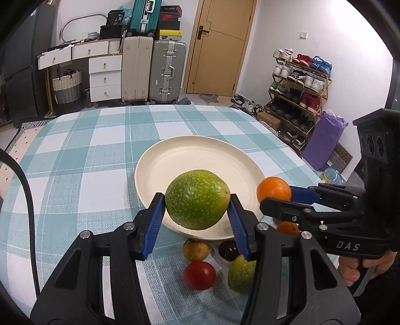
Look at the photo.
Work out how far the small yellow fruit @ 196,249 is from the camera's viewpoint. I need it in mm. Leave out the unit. 132
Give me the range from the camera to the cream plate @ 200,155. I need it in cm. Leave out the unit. 28.3
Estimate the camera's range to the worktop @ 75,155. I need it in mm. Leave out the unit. 224
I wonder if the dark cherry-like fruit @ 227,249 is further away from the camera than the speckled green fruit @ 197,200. yes
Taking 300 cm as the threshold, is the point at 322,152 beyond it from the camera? no
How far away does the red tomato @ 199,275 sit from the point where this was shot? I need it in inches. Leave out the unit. 4.4
